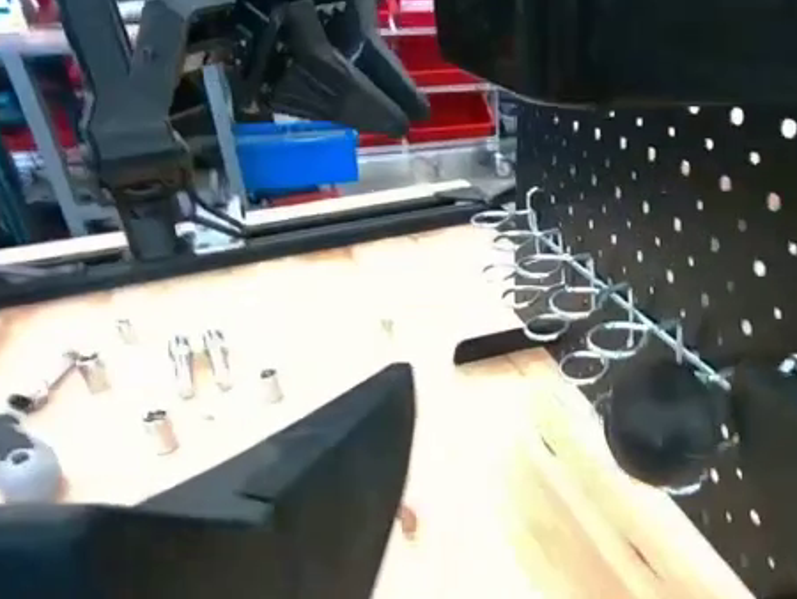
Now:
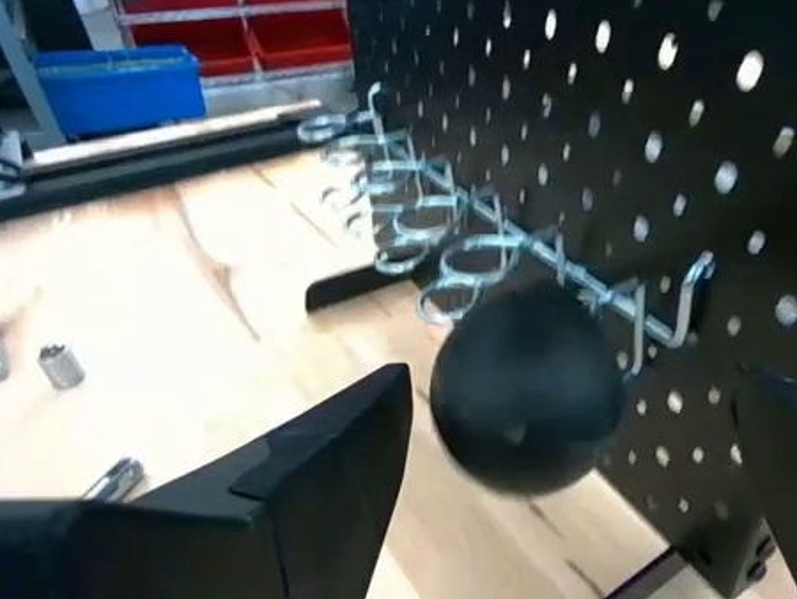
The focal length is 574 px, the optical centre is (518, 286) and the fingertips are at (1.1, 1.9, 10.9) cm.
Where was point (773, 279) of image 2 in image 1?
out of view
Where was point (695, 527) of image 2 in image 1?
[782, 585]
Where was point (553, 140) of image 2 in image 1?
[680, 252]
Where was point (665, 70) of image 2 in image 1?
[773, 211]
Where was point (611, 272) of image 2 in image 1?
[719, 359]
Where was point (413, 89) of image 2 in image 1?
[566, 193]
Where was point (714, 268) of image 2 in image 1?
out of view
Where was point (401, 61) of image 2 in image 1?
[558, 170]
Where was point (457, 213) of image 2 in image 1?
[597, 299]
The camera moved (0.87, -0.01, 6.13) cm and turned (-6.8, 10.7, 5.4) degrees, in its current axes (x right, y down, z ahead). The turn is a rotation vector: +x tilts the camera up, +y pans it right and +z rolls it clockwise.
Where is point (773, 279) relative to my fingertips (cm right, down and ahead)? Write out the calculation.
Match in image 1: out of view, so can't triangulate
Depth ≈ 14.1 cm
Right of the camera = (x − centre x) × depth / focal length = (773 − 518) × 14.1 / 574 = 6.3 cm
Down from the camera = (y − centre y) × depth / focal length = (279 − 286) × 14.1 / 574 = -0.2 cm
From the fingertips = (right, down, depth) − fingertips = (6.3, -0.2, 14.1) − (1.1, 1.9, 10.9) = (5.2, -2.1, 3.2) cm
Between the fingers? no
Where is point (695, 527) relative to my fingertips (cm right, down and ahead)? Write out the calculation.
Match in image 1: (782, 585)
Lens distortion: small
Without the rotation = (782, 585) rotated by (6.8, -10.7, -5.4) degrees = (672, 469)
Parallax in y = 469 − 527 = -58 px
Pixels from centre = 469 − 286 = 183 px
Depth = (focal length × move down − pixels from centre × move ahead) / parallax = (574 × (-0.01) − 183 × 6.13) / (-58) = (-5.74 − 1121.79) / (-58) = -1127.53 / (-58) = 19.4 cm
Right of the camera = (x − centre x) × depth / focal length = (695 − 518) × 19.4 / 574 = 6.0 cm
Down from the camera = (y − centre y) × depth / focal length = (527 − 286) × 19.4 / 574 = 8.1 cm
From the fingertips = (right, down, depth) − fingertips = (6.0, 8.1, 19.4) − (1.1, 1.9, 10.9) = (4.9, 6.2, 8.5) cm
Between the fingers? no
